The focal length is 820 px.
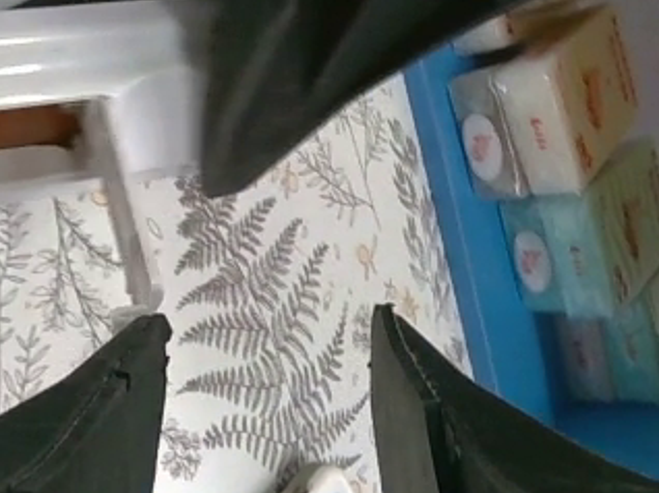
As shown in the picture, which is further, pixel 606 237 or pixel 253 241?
pixel 606 237

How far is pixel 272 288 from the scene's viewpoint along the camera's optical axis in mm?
334

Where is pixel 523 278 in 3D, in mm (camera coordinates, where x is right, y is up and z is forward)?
(106, -17, 460)

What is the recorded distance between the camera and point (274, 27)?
155 mm

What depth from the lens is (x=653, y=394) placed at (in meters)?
0.473

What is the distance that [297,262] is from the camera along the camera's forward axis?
0.347 metres

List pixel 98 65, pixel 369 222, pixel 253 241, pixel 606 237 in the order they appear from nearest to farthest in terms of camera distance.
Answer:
pixel 98 65 → pixel 253 241 → pixel 369 222 → pixel 606 237

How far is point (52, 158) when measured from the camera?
183mm

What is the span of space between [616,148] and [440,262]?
120mm

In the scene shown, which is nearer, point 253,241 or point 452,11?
point 452,11

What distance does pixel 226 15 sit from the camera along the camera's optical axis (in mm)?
165

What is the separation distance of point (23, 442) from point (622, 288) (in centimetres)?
39.5

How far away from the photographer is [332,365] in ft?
1.180

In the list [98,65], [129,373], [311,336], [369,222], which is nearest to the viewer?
[129,373]

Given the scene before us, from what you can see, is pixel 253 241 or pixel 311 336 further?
pixel 311 336

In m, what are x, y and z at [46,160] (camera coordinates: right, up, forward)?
(-0.065, 0.020, 0.182)

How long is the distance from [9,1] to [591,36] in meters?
0.301

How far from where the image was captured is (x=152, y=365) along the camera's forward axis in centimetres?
13.1

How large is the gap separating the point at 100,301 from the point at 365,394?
0.150 metres

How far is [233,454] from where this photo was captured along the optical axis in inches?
12.24

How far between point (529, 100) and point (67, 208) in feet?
0.776

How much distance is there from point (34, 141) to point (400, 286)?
9.78 inches

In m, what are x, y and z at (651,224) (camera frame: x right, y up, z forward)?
(0.181, 0.013, 0.471)
